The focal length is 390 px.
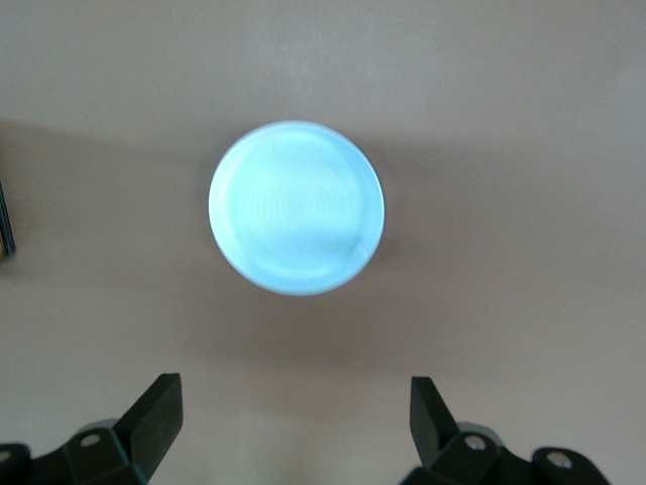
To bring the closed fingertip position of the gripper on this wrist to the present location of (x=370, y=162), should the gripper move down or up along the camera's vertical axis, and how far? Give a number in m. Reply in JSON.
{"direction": "up", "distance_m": 0.145}

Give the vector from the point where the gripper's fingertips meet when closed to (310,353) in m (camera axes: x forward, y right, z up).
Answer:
(0.329, -0.008, -0.078)

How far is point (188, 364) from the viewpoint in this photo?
50.6 cm

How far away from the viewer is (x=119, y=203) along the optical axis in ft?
1.427

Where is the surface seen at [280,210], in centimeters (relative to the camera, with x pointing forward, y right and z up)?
(42.9, -5.0, 3.7)

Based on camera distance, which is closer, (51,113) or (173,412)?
(173,412)

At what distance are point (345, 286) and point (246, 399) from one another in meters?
0.215

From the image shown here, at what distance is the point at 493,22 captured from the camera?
0.359 m

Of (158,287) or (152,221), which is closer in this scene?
(152,221)

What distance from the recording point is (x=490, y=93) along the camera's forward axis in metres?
0.380

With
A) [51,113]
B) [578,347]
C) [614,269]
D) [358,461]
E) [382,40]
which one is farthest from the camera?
[358,461]

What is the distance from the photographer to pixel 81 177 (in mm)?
426

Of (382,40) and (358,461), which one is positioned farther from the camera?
(358,461)

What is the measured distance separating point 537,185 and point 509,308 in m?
0.148

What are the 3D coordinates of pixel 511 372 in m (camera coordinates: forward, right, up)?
(0.491, 0.235, -0.162)

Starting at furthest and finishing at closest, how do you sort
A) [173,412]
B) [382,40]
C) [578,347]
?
[578,347], [382,40], [173,412]

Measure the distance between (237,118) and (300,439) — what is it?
0.430m

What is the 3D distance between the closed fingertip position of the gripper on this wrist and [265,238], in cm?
29.0

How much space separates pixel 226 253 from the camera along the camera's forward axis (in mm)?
431

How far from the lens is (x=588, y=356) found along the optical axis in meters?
0.479

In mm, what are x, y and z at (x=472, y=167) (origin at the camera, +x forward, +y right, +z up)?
(405, 153, 80)

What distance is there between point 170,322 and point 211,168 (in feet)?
0.673

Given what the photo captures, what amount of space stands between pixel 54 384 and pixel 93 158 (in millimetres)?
327

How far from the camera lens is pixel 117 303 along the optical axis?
1.574 ft

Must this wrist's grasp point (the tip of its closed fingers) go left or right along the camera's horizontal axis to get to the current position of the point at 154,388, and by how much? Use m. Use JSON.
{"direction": "left", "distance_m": 0.049}

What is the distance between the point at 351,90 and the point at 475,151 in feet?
0.463

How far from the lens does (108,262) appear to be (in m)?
0.460
